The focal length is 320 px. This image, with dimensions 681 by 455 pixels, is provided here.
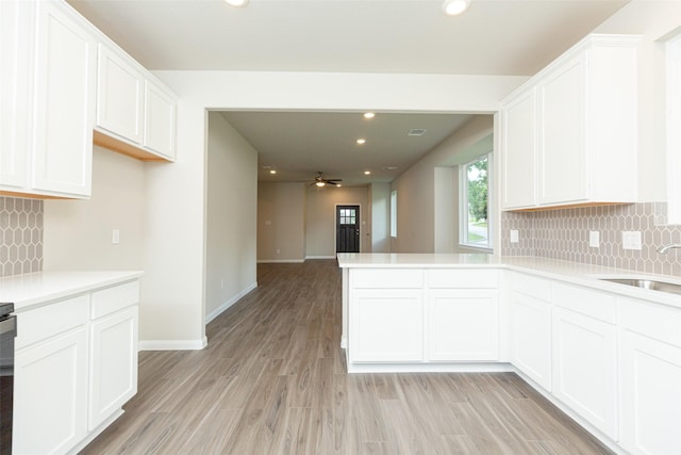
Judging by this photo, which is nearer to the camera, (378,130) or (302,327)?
(302,327)

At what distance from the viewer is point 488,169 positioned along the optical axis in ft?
15.0

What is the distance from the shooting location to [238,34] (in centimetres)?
247

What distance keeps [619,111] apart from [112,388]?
3.48 meters

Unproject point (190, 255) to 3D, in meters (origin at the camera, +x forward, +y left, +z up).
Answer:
(3.05, 1.44, -0.27)

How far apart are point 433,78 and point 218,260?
11.0ft

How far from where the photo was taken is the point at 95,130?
2.02m

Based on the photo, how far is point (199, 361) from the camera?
2.78m

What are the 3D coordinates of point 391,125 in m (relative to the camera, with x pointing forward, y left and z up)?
(4.52, -0.72, 1.46)

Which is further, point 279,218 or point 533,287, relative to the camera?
point 279,218

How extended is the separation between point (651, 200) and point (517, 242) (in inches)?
47.8

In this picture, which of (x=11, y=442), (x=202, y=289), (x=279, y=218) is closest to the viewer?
(x=11, y=442)

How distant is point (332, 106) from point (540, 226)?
2.29m

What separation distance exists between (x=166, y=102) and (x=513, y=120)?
3.14 meters

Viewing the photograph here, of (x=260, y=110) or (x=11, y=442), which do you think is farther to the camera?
(x=260, y=110)

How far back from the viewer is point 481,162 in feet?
16.4

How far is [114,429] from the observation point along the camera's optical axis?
1.83 m

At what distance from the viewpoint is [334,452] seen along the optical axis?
5.41 feet

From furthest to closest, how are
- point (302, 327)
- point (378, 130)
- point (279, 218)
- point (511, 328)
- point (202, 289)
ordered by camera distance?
point (279, 218)
point (378, 130)
point (302, 327)
point (202, 289)
point (511, 328)

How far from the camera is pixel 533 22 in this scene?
2.32 metres

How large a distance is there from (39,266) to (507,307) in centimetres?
329

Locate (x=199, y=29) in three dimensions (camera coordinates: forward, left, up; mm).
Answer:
(2404, 1069, 1500)

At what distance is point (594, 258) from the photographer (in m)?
2.37
